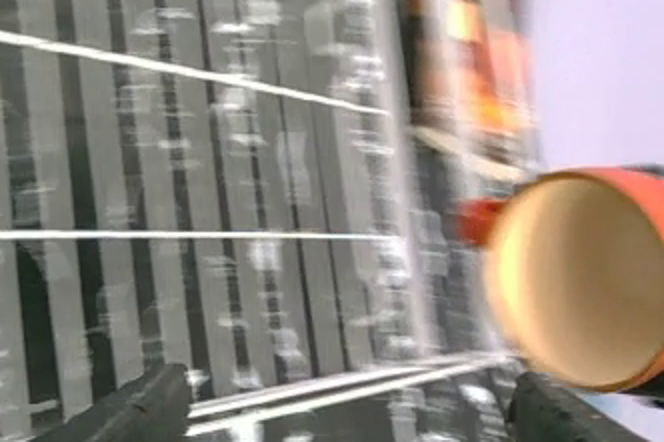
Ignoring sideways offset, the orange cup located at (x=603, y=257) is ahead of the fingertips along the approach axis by 6.9 cm.
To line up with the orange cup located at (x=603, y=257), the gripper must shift right.
